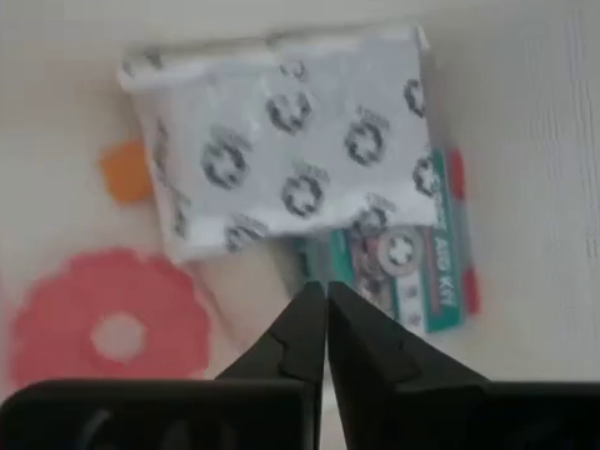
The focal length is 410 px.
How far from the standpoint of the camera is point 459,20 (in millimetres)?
261

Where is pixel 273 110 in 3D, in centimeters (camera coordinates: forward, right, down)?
(22.4, -1.5, -6.3)

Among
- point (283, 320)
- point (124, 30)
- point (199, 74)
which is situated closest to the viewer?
point (283, 320)

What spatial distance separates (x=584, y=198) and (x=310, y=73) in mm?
171

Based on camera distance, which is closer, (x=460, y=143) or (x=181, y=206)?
(x=181, y=206)

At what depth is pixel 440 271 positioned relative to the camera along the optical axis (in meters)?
0.295

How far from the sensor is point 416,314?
28.9 cm

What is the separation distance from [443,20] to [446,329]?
21.2 centimetres

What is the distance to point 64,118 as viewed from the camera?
0.267m

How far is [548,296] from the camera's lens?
0.271 metres

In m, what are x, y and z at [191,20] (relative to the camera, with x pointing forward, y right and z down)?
(0.289, -0.078, -0.148)

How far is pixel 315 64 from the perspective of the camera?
0.749 feet

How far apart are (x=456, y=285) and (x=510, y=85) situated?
140 millimetres

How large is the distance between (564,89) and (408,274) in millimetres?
144

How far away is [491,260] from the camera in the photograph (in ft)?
1.012

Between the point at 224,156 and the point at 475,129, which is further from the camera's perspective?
the point at 475,129

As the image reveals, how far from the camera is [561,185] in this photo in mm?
246
